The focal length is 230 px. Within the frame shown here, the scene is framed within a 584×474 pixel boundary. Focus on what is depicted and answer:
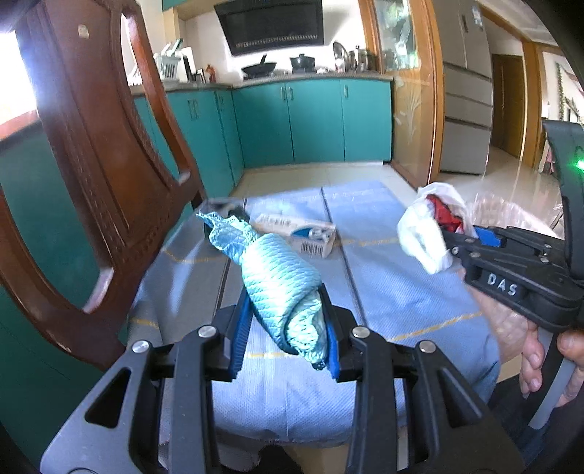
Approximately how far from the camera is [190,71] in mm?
940

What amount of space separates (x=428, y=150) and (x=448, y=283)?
124.8 centimetres

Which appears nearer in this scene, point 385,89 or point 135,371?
point 135,371

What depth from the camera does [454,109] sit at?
1.192m

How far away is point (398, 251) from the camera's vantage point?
0.926ft

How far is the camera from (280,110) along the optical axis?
153.7 centimetres

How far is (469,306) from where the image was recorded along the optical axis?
0.179 meters

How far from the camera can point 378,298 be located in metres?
0.229

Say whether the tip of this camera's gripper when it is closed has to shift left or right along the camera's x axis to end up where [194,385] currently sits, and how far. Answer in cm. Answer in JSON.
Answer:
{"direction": "left", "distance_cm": 2.5}

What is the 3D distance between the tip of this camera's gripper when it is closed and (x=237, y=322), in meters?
0.051

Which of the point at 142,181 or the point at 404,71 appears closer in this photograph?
the point at 142,181

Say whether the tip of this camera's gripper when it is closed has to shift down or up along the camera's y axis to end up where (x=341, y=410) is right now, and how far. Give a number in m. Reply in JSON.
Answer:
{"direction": "down", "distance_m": 0.113}

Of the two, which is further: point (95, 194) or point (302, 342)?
point (95, 194)

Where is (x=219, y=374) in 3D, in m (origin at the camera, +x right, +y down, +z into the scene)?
(-0.021, 0.047, 0.062)

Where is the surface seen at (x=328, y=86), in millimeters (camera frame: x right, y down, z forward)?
(345, -1113, 1398)

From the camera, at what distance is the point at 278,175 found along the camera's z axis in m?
1.735

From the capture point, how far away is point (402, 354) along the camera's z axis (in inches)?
2.49

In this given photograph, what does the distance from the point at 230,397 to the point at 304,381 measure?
0.225 feet

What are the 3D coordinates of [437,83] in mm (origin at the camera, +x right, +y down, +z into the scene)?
(873, -852, 817)

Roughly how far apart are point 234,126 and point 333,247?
1.547 m

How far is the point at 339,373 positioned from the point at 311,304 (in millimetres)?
34

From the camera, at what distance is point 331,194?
442 millimetres

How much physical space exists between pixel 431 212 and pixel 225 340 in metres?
0.164

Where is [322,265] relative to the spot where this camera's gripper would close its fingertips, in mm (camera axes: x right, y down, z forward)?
(53, 6, 159)

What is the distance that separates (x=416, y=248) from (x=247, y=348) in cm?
18.1

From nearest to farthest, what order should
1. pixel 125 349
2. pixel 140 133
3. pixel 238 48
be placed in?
pixel 125 349 < pixel 140 133 < pixel 238 48

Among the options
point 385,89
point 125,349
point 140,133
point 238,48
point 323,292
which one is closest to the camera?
point 323,292
